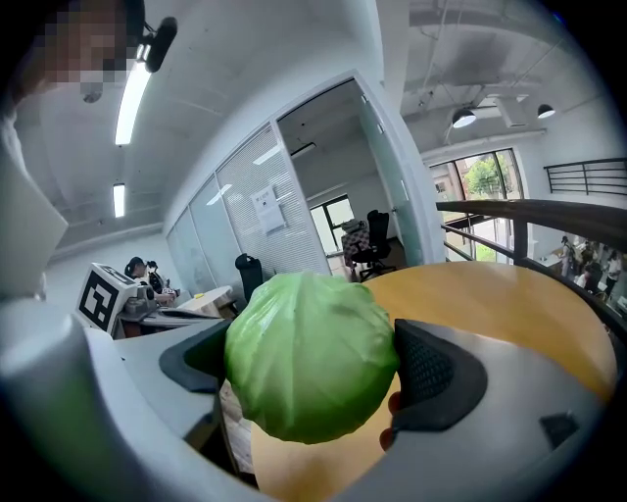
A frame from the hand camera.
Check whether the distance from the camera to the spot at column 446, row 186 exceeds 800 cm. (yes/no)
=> no
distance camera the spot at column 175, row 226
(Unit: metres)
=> 2.677 m
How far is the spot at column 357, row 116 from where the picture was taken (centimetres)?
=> 270.0 cm
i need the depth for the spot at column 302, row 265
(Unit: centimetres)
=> 158.6 cm
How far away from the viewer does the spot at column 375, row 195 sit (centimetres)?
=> 397.1 cm
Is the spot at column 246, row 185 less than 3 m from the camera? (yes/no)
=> yes
